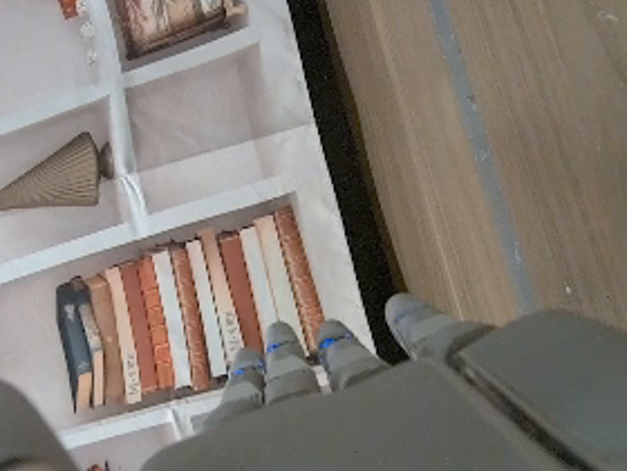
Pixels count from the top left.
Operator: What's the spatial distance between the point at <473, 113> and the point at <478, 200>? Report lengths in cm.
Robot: I get 4.5 cm.
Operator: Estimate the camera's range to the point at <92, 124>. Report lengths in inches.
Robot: About 19.5 in.
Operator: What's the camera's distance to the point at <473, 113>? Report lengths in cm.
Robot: I'd estimate 28.8 cm.
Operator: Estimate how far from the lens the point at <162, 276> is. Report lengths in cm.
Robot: The camera is 46.8 cm from the point at <162, 276>.
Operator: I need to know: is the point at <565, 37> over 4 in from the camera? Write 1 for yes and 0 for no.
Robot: 1
